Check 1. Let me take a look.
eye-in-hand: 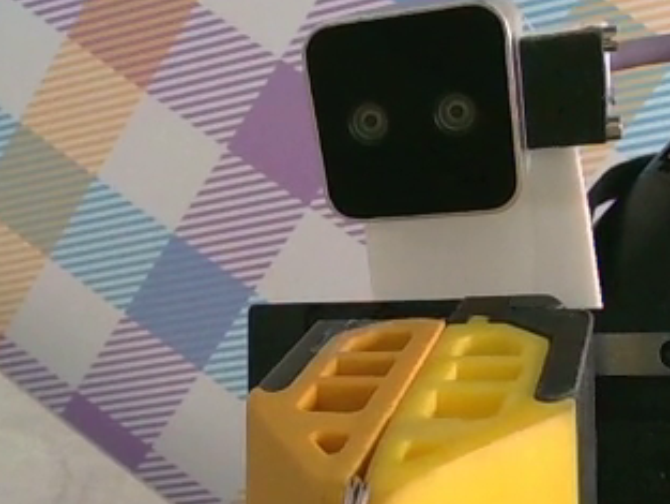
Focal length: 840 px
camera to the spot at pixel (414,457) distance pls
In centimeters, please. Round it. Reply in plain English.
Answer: Seen from the camera, the spot at pixel (414,457) lies at a depth of 11 centimeters.
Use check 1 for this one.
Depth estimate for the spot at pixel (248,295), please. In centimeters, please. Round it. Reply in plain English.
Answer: Looking through the camera, the spot at pixel (248,295) is about 73 centimeters away.
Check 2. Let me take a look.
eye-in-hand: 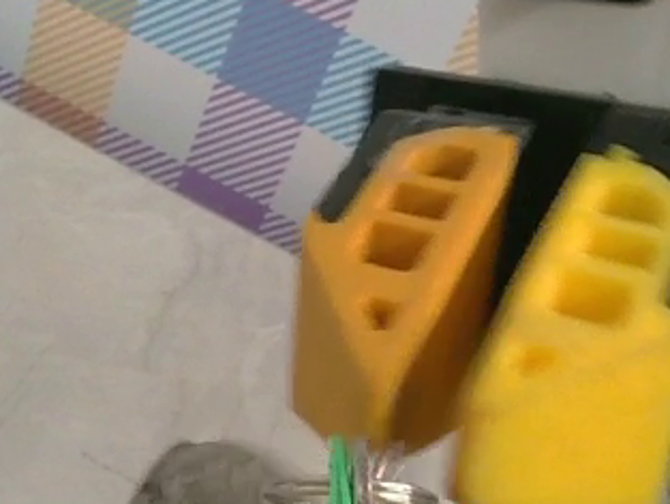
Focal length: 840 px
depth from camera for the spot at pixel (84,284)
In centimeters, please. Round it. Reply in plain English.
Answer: The range from the camera to the spot at pixel (84,284) is 56 centimeters.
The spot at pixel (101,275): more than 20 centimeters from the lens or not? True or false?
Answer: True.
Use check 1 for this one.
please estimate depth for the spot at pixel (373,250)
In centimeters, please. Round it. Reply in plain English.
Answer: Measured from the camera, the spot at pixel (373,250) is 19 centimeters away.
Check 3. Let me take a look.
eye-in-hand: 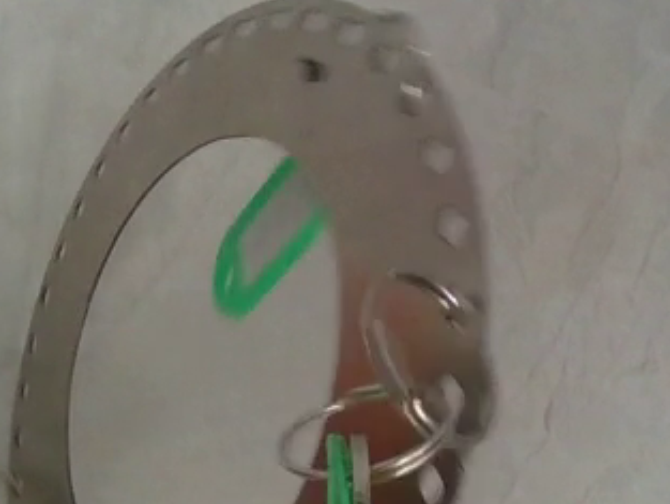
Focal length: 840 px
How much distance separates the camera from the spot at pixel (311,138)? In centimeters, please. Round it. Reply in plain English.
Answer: The spot at pixel (311,138) has a depth from the camera of 13 centimeters.
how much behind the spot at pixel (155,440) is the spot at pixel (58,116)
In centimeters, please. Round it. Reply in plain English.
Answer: The depth of the spot at pixel (58,116) exceeds that of the spot at pixel (155,440) by 3 centimeters.
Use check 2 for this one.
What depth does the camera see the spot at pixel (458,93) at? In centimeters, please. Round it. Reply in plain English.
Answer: The spot at pixel (458,93) appears at a camera distance of 17 centimeters.
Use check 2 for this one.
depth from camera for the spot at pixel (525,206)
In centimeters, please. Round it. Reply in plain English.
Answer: From the look of it, the spot at pixel (525,206) is 16 centimeters from the camera.
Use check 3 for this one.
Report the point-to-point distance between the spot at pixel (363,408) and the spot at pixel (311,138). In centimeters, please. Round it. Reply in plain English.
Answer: Measured point to point, the spot at pixel (363,408) and the spot at pixel (311,138) are 4 centimeters apart.
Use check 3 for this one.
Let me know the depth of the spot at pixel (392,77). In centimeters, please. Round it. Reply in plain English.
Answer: The spot at pixel (392,77) has a depth from the camera of 12 centimeters.
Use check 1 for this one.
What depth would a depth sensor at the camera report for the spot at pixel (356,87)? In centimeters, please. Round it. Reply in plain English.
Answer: The spot at pixel (356,87) sits 17 centimeters from the camera.
